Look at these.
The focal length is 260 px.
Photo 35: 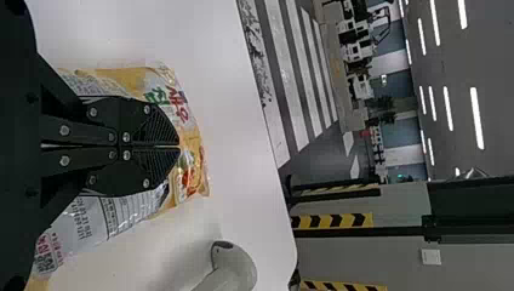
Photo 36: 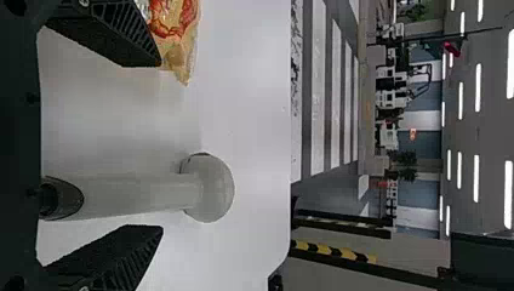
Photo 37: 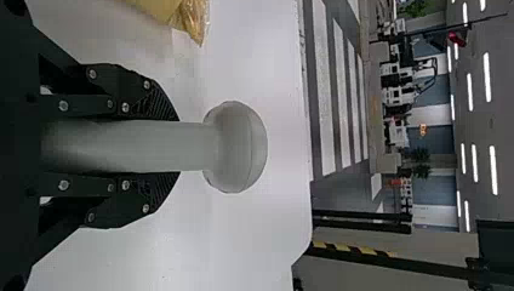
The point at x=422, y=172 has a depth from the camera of 12.5 metres.
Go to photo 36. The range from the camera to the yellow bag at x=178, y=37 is 0.2 metres.
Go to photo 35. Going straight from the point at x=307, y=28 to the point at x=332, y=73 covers 2.0 metres.
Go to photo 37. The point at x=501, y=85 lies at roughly 5.7 metres from the camera.
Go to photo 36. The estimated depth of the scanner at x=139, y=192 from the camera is 0.2 metres.
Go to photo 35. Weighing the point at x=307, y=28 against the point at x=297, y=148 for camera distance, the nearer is the point at x=297, y=148.
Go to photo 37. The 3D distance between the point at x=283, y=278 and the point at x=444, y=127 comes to 14.6 metres.
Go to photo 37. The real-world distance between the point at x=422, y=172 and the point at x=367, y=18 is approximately 9.3 metres.
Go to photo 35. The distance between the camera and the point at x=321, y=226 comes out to 2.3 metres.
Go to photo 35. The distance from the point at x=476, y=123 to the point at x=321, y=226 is 4.8 metres.
